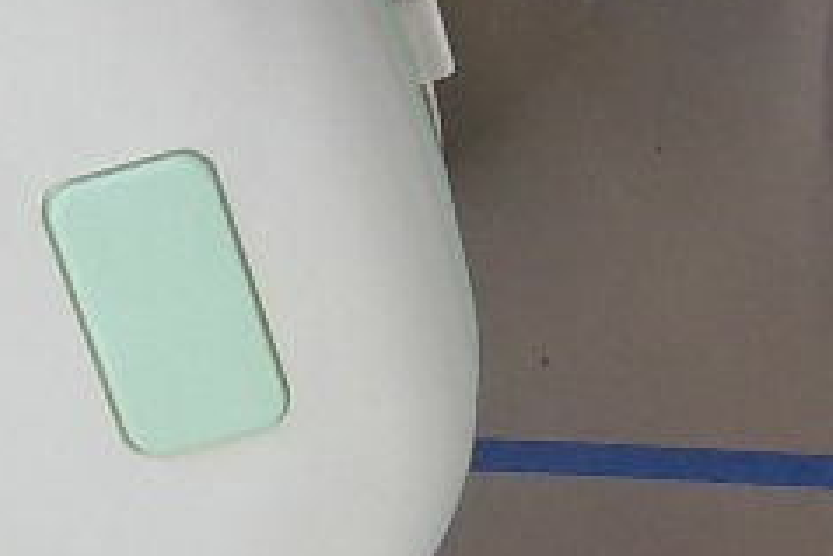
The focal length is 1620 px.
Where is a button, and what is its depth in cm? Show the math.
Pixel: (159, 302)
Edges: (121, 167), (214, 445)
Span in pixels = sqrt((214 - 121)**2 + (445 - 167)**2) = 293 px
Actual span ~ 4.5 cm
Distance = focal length * actual span / span in pixels = 1620 * 4.5 / 293 = 24.9 cm
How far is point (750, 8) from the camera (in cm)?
39.8
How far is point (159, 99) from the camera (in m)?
0.23
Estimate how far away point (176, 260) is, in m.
0.23
